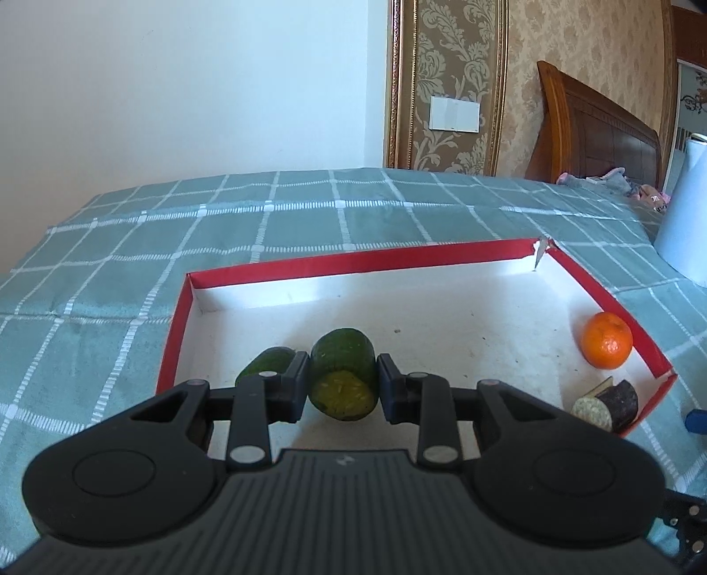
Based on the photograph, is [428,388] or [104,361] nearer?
[428,388]

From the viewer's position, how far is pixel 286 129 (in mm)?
725

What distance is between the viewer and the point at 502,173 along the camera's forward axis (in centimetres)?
100.8

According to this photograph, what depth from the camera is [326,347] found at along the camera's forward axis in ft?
0.46

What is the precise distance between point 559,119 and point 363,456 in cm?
119.6

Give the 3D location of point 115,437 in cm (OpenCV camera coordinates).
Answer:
(-5.2, 3.6, 5.5)

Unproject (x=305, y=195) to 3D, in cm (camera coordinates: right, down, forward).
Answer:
(-5.5, -11.7, 44.5)

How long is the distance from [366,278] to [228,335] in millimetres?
110

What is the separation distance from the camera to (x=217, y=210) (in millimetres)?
400

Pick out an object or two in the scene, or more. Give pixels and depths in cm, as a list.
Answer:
- red box [354,261]: 24.5 cm
- green cucumber chunk [344,374]: 12.9 cm

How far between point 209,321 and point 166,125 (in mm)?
618

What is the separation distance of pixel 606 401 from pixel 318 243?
287 millimetres

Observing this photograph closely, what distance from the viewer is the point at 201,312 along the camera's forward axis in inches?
8.95

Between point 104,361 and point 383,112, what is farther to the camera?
point 383,112

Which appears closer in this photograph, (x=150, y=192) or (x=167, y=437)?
(x=167, y=437)

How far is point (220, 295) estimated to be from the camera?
228 millimetres

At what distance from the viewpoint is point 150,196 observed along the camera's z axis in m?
0.46

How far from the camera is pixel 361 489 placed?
0.05 meters
